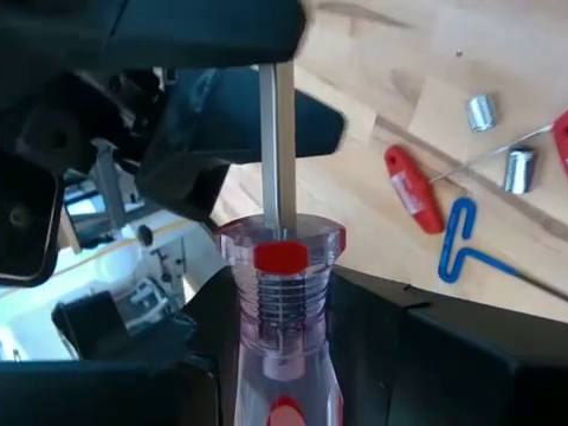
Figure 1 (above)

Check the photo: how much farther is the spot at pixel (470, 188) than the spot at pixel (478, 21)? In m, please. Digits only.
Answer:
0.046
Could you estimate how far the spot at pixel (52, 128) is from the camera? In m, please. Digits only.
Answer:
0.126
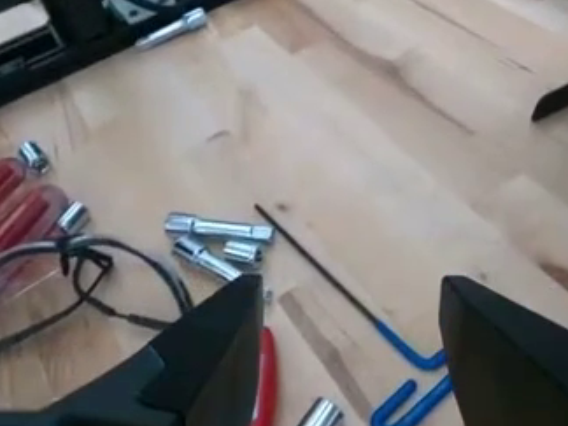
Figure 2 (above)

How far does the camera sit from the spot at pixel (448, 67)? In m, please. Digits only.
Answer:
0.441
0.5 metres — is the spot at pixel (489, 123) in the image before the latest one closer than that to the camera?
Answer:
yes
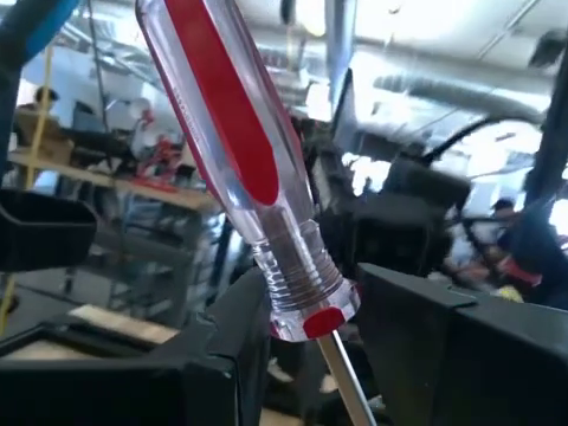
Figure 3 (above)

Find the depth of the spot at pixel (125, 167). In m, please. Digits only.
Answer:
2.363
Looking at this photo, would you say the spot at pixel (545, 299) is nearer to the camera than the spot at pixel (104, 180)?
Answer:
yes
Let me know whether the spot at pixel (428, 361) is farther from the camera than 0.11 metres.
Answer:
no
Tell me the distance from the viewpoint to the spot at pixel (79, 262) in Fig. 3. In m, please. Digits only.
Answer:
0.346
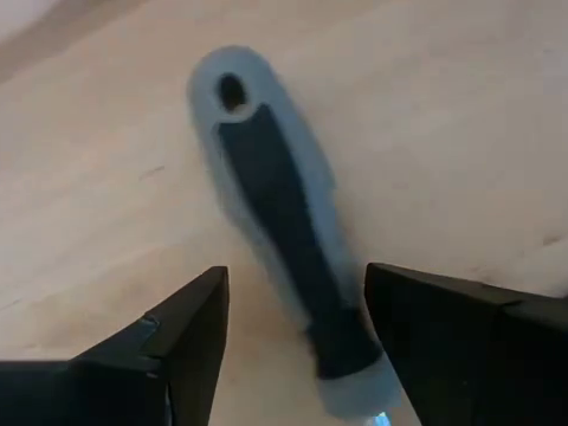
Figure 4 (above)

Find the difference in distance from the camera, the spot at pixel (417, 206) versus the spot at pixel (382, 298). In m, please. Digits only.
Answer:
0.021
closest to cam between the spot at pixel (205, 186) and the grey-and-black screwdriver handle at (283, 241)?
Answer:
grey-and-black screwdriver handle at (283, 241)
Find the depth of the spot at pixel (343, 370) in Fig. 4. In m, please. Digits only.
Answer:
0.097
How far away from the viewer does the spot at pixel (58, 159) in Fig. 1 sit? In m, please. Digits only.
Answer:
0.129
